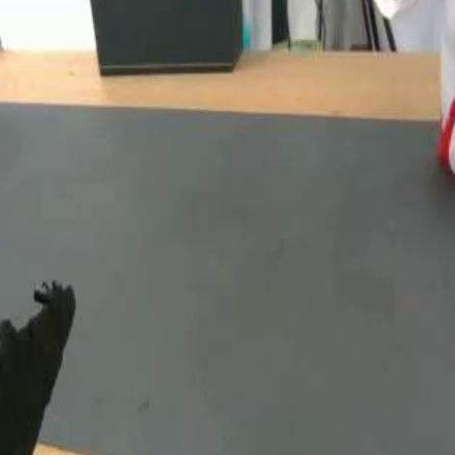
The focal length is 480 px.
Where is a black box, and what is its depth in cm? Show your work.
Pixel: (161, 20)
Opposite edges: (94, 26), (241, 17)
Span in the image = sqrt((241 - 94)^2 + (26 - 17)^2) = 147 px
Actual span ≈ 20.9 cm
Distance from the camera = focal length * actual span / span in the image = 480 * 20.9 / 147 = 68.2 cm
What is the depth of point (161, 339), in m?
0.286
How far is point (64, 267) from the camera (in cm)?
35.0
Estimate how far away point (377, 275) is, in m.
0.318
